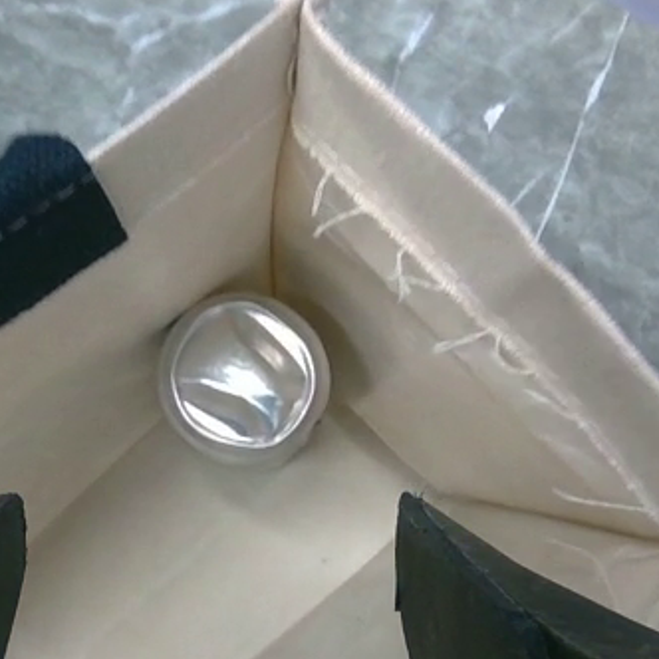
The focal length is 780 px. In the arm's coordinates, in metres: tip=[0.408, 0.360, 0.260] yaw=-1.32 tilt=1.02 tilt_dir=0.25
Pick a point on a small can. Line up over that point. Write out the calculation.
Small can: pixel (243, 390)
Where the gripper would land: (230, 523)
Error right in the picture ≈ 0.007 m
Error up in the picture ≈ 0.040 m
Picture right, in the arm's axes = (cos(yaw), sin(yaw)) = (cos(-1.32), sin(-1.32)) = (0.248, -0.969)
Picture up, in the arm's axes = (-sin(yaw), cos(yaw)) = (0.969, 0.248)
Move = error right * picture right + error up * picture up = 0.007 * (0.248, -0.969) + 0.040 * (0.969, 0.248) = (0.040, 0.003) m
Target = tip + move = (0.408, 0.360) + (0.040, 0.003) = (0.448, 0.363) m
Distance to move = sqrt(0.040^2 + 0.003^2) = 0.040 m
Already lined up (within 0.02 m)? 0.040 >= 0.02, so no
